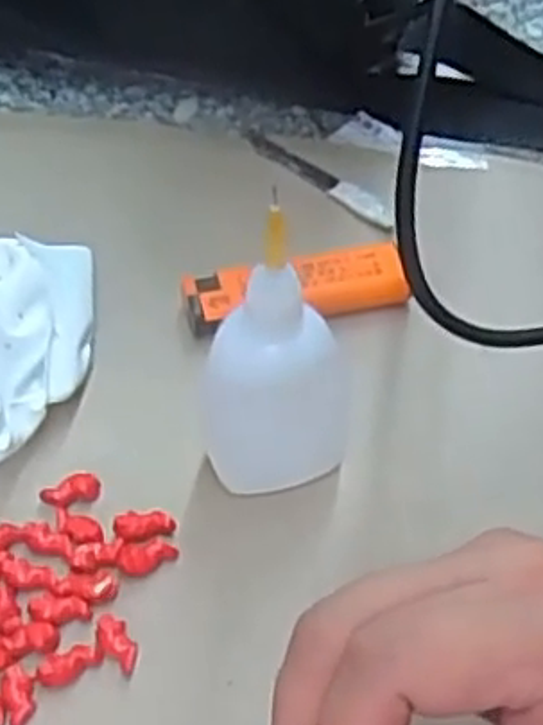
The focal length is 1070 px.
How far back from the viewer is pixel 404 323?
1.301ft

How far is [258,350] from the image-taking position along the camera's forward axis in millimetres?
304

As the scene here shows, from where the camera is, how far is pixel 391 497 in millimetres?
341

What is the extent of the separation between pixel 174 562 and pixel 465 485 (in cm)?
9.9

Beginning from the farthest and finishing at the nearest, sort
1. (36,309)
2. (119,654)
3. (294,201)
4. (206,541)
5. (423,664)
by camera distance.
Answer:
(294,201) > (36,309) > (206,541) > (119,654) > (423,664)

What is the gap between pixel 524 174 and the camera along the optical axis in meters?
0.45

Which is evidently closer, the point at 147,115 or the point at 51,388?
the point at 51,388

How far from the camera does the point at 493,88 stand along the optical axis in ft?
1.52

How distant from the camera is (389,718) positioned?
201mm

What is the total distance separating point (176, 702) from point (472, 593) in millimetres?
113

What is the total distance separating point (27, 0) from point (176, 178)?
111 millimetres

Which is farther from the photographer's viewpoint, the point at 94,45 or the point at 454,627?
the point at 94,45

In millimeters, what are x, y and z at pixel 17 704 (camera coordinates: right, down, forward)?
(-70, 93, 283)

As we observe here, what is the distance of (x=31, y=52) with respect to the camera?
0.51 m

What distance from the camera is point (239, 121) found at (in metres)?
0.48

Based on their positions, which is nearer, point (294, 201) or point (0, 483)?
point (0, 483)

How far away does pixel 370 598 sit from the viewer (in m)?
0.22

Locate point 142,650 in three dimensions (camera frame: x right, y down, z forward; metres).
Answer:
(-0.037, 0.082, 0.299)

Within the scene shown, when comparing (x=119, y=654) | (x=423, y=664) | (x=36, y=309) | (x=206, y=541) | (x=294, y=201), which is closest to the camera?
(x=423, y=664)

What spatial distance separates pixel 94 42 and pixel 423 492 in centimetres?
26.3

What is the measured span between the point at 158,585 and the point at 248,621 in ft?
0.10

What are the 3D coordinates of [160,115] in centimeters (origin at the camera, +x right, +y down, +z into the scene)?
(-4.9, -10.8, 48.5)

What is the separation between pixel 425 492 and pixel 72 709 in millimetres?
131
